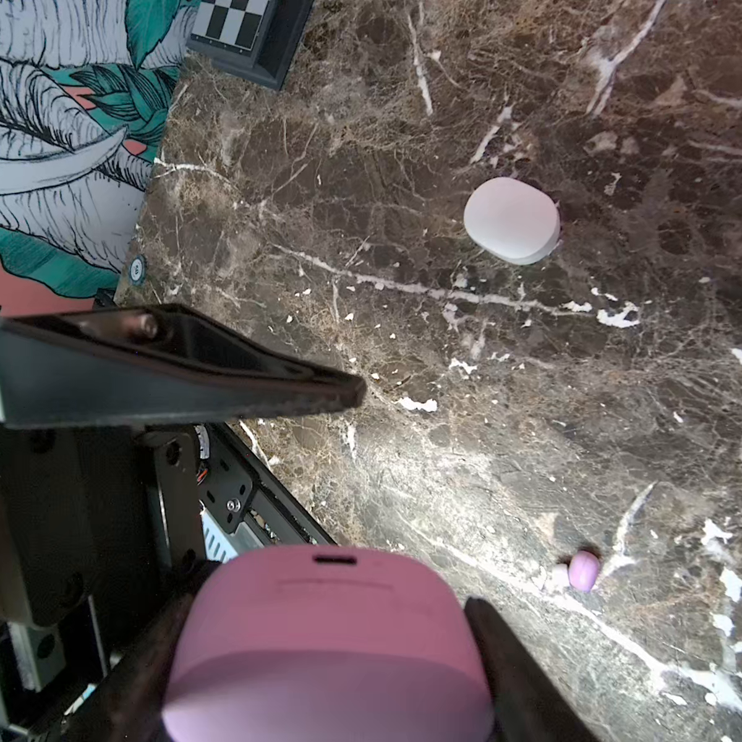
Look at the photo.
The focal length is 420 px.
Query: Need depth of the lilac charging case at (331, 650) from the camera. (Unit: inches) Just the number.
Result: 2.6
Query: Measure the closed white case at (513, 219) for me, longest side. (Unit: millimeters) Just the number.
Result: 62
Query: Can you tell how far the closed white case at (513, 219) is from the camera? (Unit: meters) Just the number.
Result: 0.261
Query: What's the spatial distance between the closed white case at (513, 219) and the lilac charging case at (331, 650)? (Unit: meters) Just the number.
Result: 0.266
